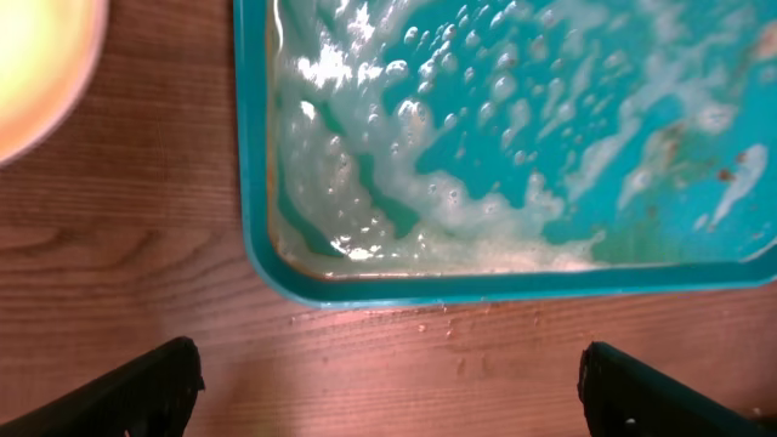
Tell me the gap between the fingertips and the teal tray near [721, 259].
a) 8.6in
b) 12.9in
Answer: b
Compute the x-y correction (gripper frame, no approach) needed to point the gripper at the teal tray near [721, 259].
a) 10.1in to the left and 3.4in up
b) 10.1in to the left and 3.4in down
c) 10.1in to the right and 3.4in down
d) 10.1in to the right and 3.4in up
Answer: c
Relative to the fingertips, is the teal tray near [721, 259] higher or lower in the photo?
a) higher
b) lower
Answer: a
